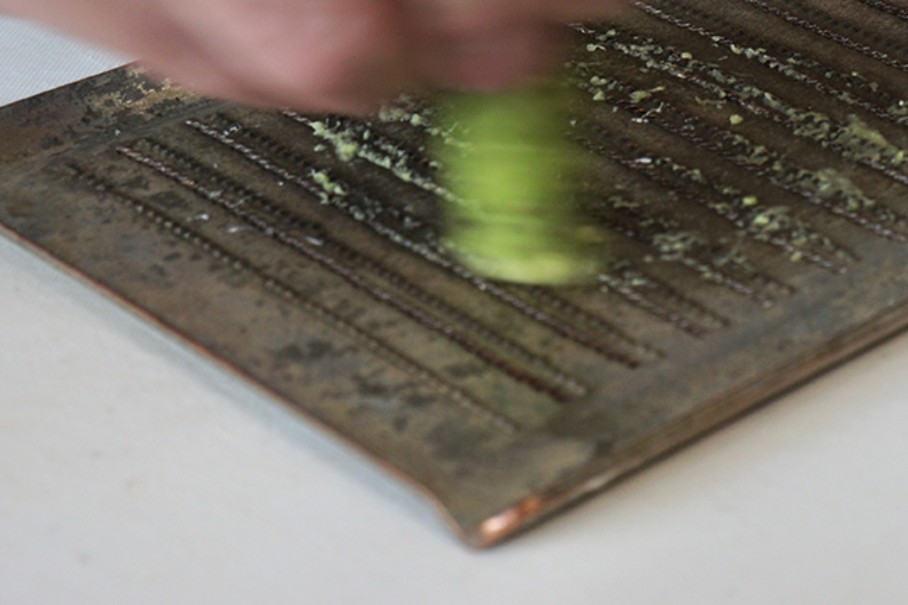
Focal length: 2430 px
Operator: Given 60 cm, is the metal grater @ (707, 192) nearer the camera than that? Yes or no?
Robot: Yes.
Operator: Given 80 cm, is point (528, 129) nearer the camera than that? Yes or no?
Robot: Yes.
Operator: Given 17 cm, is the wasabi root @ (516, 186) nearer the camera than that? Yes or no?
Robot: No.
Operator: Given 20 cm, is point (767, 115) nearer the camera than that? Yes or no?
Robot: No.
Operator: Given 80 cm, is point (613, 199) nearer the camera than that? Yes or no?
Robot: Yes.
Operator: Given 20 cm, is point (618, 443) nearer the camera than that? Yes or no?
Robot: No.
